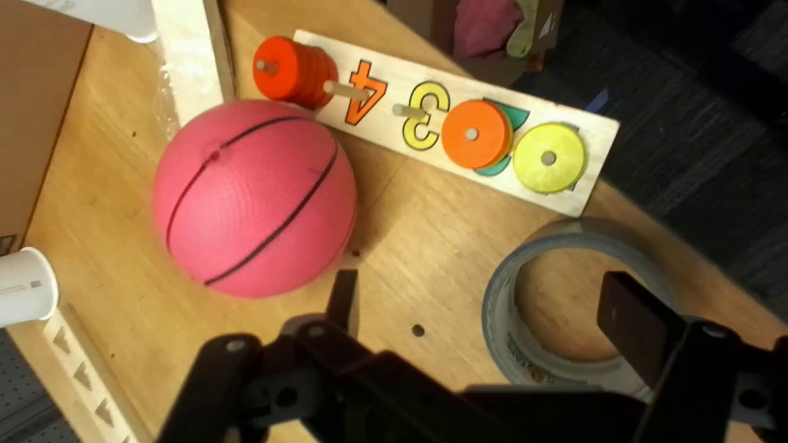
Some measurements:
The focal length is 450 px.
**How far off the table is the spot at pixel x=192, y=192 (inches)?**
4.6

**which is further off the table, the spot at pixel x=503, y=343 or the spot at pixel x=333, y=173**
spot at pixel x=333, y=173

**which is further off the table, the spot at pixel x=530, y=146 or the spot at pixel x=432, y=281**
spot at pixel x=530, y=146

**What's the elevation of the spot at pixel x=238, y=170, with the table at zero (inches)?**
4.1

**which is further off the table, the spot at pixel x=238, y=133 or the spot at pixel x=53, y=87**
spot at pixel x=238, y=133

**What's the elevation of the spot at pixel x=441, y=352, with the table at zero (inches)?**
0.0

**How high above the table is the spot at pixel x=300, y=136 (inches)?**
2.9

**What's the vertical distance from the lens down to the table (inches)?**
10.7

